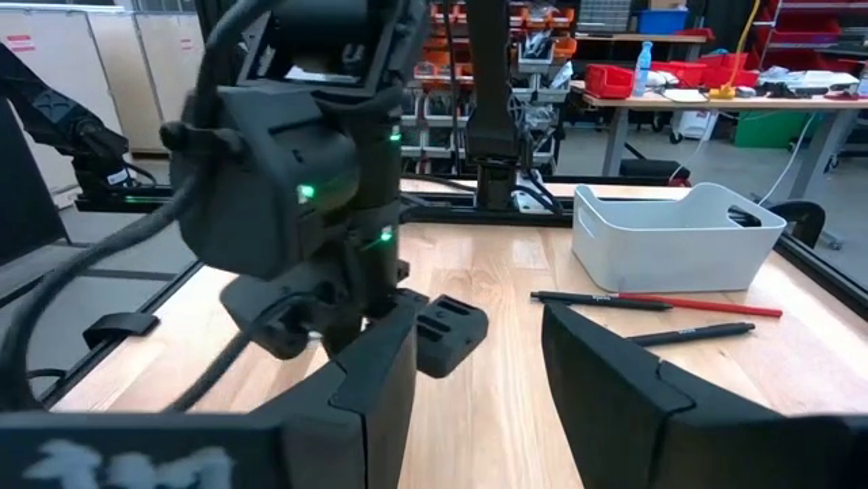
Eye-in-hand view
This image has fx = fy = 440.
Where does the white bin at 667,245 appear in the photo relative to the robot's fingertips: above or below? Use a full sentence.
In the photo, the white bin at 667,245 is above the robot's fingertips.
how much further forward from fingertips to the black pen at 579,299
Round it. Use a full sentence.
The approach depth from the fingertips to the black pen at 579,299 is about 32 cm.
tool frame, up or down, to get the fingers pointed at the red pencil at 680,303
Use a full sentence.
To aim directly at the red pencil at 680,303, the end effector must shift, in its own frame, down.
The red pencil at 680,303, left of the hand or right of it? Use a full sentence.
In this image, the red pencil at 680,303 sits on the gripper's right.
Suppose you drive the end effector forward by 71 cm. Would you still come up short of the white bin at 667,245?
No
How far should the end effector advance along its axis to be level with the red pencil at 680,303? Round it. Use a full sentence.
To be level with the red pencil at 680,303, the gripper must still advance 31 cm.
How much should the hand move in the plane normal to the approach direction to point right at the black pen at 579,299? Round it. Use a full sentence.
The alignment correction needed for the black pen at 579,299 in the end effector's frame is 14 cm right and 16 cm down.
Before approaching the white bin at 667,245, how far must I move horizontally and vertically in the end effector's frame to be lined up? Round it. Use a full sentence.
To center the white bin at 667,245 on the tool axis, the gripper moves 23 cm right and 10 cm down.
